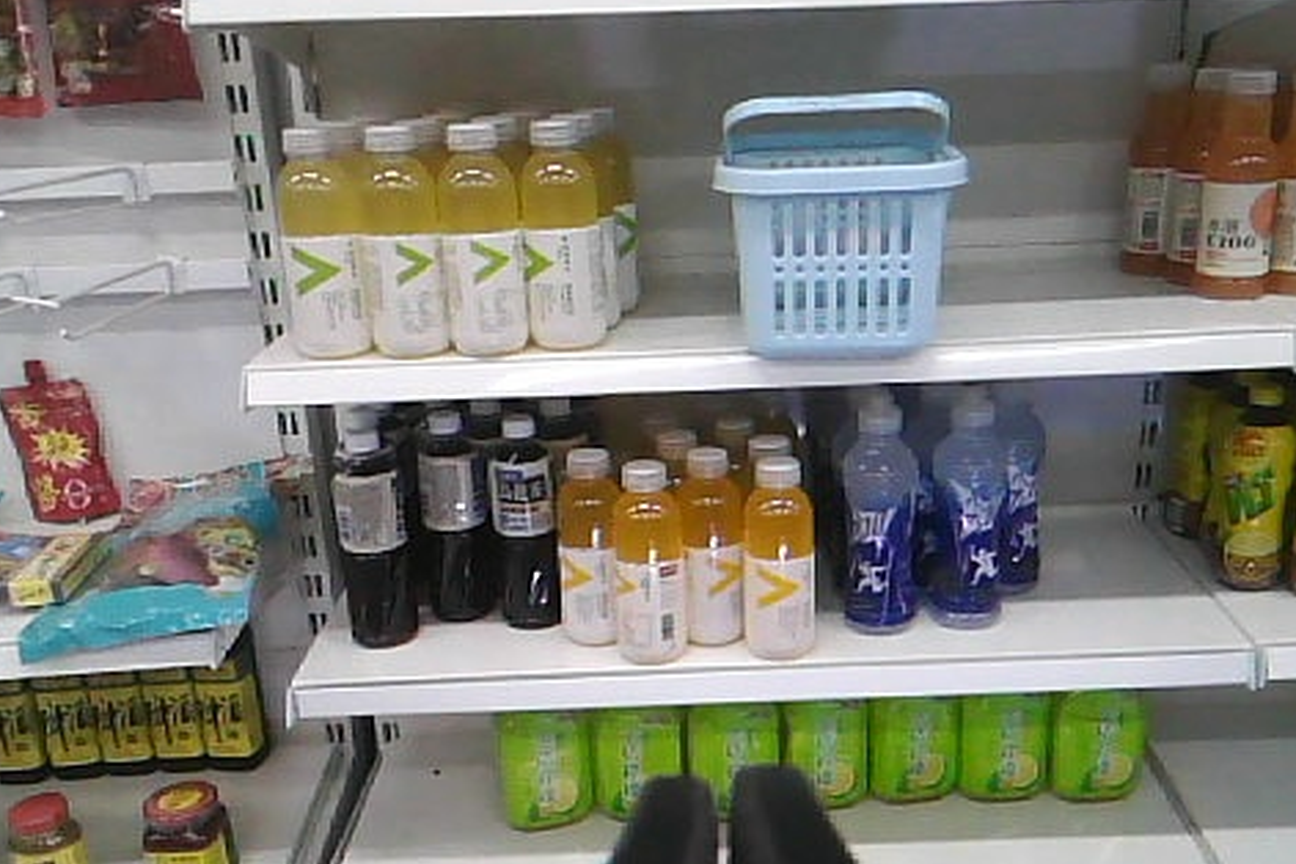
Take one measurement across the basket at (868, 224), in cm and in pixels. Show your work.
Real size ≈ 16.6 cm
Edges: (733, 232), (947, 220)
Size in the image = √((947 - 733)² + (232 - 220)²) = 214 px
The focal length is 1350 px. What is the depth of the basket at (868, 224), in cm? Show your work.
Depth = focal length · real size / size in the image = 1350 · 16.6 / 214 = 104.7 cm
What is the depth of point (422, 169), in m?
1.09
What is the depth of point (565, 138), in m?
1.09
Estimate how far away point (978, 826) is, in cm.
142.5
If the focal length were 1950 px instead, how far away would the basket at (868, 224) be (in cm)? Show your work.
Depth = focal length · real size / size in the image = 1950 · 16.6 / 214 = 151.3 cm
